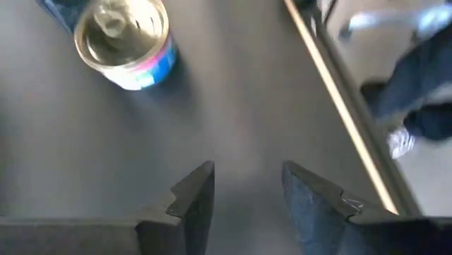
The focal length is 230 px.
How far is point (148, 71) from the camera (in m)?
0.21
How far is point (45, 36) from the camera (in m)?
0.26
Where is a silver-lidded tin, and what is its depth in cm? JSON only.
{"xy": [124, 43], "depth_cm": 21.4}
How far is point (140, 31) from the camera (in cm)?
21.3
